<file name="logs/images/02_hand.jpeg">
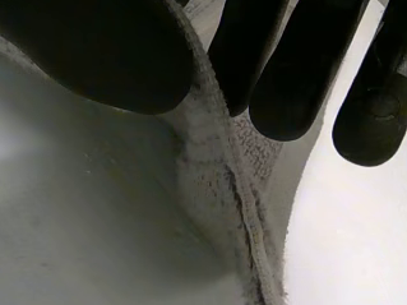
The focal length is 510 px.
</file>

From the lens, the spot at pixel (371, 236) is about 28cm away.
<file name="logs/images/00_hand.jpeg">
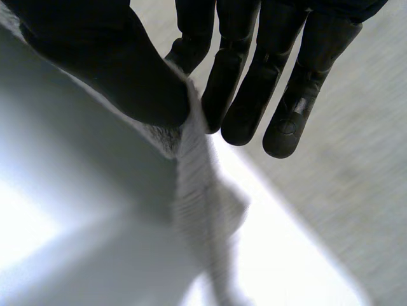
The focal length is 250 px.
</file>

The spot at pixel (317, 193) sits 59cm from the camera.
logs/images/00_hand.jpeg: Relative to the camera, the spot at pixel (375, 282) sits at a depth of 56cm.
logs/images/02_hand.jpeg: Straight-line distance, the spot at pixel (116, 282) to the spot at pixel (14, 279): 3cm.
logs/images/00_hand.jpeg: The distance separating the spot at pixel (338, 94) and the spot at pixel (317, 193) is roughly 23cm.
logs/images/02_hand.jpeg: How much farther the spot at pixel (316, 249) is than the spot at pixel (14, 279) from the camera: 9cm.
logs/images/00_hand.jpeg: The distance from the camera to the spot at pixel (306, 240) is 59cm.
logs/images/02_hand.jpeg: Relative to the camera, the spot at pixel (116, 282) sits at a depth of 17cm.
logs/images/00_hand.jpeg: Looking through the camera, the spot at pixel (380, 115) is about 51cm away.
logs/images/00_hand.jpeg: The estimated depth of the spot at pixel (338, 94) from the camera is 54cm.
